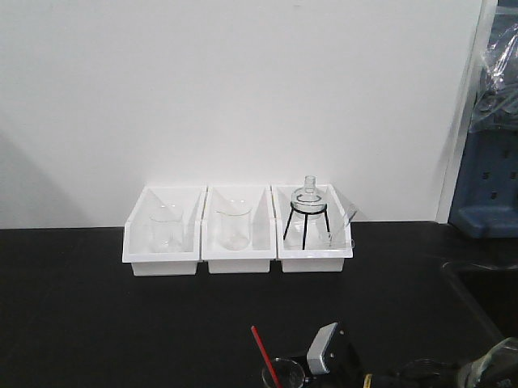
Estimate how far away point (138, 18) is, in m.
0.840
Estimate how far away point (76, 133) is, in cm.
93.9
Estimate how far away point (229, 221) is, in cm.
101.2
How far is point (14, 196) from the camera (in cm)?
98.6
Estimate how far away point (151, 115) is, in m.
0.922
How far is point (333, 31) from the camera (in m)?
0.862
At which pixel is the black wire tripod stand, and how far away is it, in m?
(305, 221), 1.019 m
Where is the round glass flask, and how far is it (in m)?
(310, 198), 0.892 m
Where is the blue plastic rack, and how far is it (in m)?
(484, 205), 1.013 m
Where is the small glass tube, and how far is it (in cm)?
(346, 222), 83.6 cm
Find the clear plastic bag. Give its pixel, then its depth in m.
(496, 108), 0.850 m
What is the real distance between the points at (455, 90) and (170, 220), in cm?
75.0
